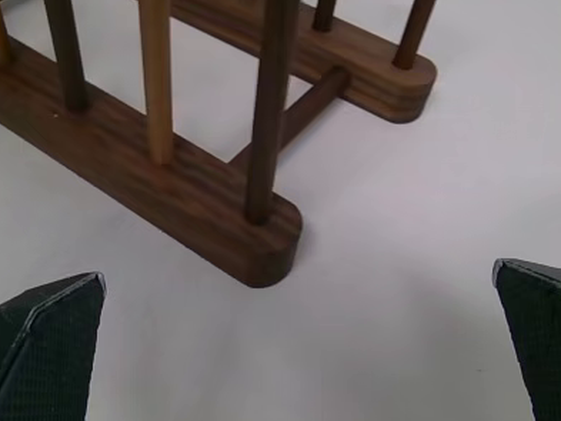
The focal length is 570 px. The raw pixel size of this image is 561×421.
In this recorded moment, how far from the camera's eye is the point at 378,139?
0.232 meters

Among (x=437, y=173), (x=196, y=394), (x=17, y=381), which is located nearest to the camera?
(x=17, y=381)

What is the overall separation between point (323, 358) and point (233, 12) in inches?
6.71

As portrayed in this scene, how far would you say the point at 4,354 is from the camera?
0.213 ft

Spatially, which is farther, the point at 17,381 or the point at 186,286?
the point at 186,286

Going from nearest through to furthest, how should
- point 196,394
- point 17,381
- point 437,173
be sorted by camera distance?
point 17,381 → point 196,394 → point 437,173

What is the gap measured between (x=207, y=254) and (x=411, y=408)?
76 millimetres

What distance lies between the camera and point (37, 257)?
0.566ft

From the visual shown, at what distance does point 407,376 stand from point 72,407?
105 millimetres

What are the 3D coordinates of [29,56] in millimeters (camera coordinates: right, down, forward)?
(-96, -59, 214)

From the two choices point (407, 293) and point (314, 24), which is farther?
point (314, 24)

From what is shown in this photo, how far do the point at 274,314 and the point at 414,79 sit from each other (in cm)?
12.2

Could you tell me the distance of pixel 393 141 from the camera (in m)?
0.232

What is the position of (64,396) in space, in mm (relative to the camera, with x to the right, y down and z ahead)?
(-31, 27, 78)

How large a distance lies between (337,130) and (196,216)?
0.084 metres

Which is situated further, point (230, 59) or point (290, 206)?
point (230, 59)

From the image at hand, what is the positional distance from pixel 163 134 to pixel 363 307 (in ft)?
0.268

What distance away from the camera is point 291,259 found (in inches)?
6.96

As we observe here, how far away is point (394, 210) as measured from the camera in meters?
0.205

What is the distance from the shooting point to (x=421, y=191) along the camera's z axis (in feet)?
0.700

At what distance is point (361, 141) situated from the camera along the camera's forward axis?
229 mm

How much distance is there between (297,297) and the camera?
17.5 centimetres

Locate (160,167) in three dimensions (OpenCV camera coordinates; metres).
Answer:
(-0.039, -0.014, 0.183)
